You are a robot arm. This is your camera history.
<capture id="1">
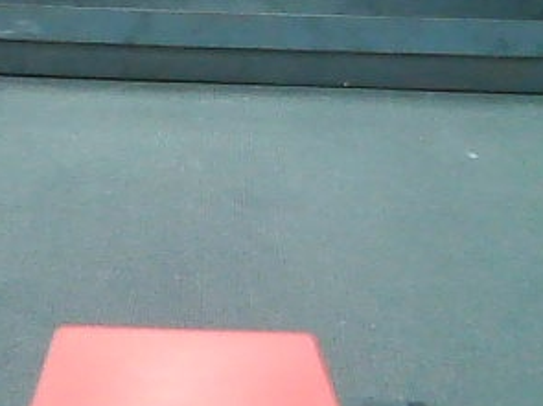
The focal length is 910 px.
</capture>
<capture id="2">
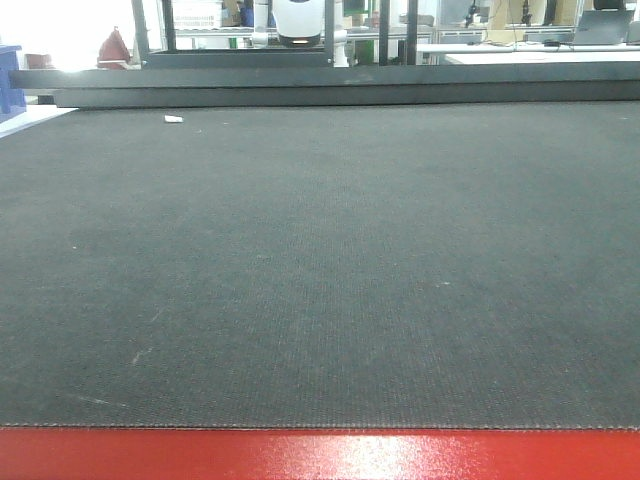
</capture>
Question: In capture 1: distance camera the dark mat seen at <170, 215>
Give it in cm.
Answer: 70.0 centimetres or so.

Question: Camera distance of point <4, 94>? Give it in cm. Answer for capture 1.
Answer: I'd say 91.5 centimetres.

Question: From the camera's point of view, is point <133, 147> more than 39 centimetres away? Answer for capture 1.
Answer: yes

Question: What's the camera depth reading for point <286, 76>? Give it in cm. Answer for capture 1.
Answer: 98.0 centimetres.

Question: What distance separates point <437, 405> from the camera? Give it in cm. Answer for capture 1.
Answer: Depth: 51.5 centimetres.

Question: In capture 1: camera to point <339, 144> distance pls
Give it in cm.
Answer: 85.1 centimetres or so.

